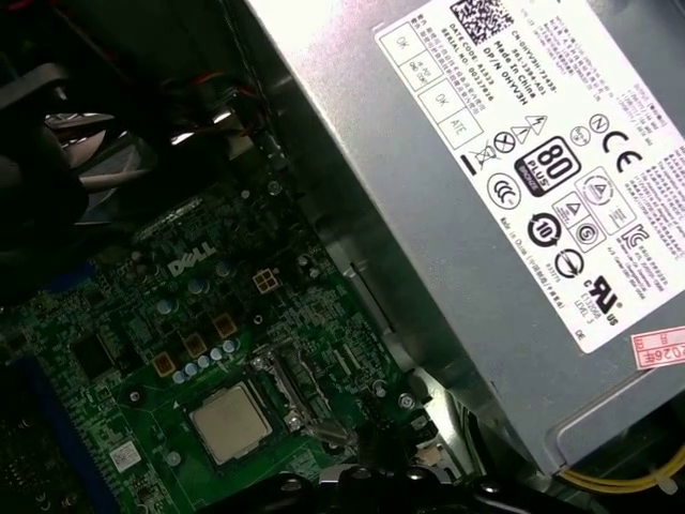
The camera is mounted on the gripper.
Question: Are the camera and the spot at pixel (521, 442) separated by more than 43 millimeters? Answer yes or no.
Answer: yes

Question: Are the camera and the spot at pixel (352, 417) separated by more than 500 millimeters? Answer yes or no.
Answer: no

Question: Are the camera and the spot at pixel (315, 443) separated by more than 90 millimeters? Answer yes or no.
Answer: yes

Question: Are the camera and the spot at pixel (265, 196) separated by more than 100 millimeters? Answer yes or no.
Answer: yes

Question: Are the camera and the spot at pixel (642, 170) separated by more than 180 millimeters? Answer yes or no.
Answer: no

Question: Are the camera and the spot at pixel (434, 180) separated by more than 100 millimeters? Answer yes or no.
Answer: no

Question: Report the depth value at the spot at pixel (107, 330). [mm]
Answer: 222 millimeters

